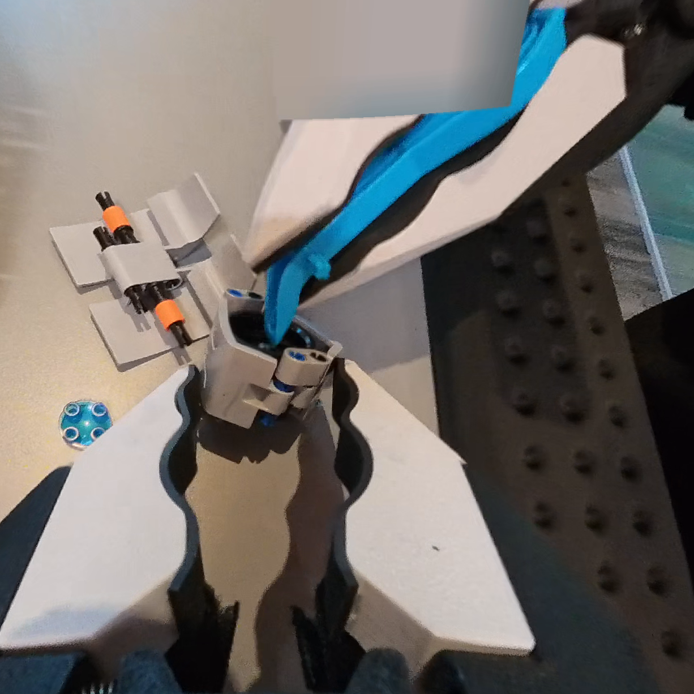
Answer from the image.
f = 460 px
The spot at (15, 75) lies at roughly 0.17m from the camera.
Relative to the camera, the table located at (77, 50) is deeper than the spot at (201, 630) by 0.07m.
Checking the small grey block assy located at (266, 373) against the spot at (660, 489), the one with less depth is the small grey block assy located at (266, 373).
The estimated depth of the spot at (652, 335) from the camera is 0.27m.
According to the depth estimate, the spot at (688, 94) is 0.30m from the camera.
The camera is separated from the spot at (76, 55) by 0.19m.
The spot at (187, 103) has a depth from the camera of 0.21m.
